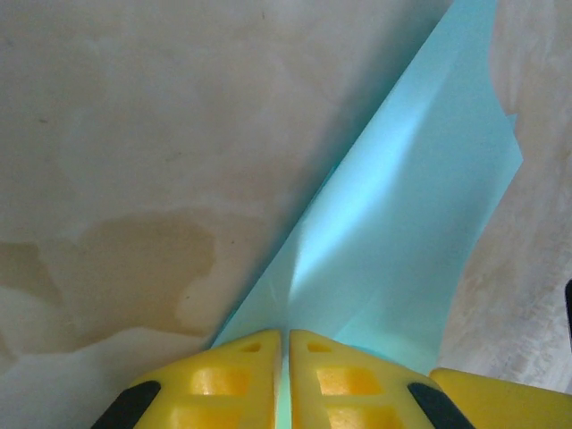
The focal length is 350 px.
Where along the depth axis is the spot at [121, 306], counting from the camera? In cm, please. 6.5 centimeters
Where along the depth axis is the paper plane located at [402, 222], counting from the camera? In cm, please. 11.0 centimeters
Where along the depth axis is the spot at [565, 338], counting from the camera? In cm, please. 34.0 centimeters
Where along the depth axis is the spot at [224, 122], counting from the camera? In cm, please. 6.6 centimeters
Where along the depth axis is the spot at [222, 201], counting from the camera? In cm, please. 7.1 centimeters
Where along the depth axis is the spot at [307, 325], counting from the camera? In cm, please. 9.7 centimeters
